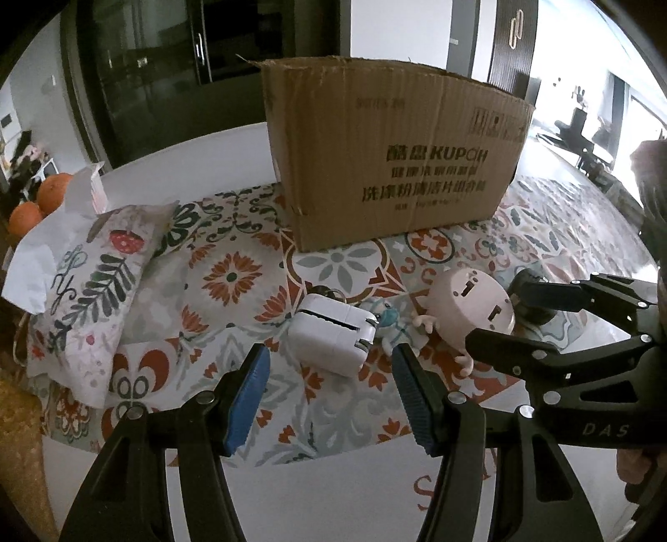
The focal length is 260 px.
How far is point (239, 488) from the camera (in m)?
0.111
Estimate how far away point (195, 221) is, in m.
0.256
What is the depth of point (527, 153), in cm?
44.8
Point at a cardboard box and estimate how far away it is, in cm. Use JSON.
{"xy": [380, 147], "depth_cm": 15.1}
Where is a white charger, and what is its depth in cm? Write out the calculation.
Location: (329, 334)
Edges: (290, 323), (370, 347)
Apparent size = √((370 − 290)² + (347 − 323)²) = 84 px
True size ≈ 4.3 cm
Depth = focal length × true size / apparent size = 260 × 4.3 / 84 = 13.3 cm
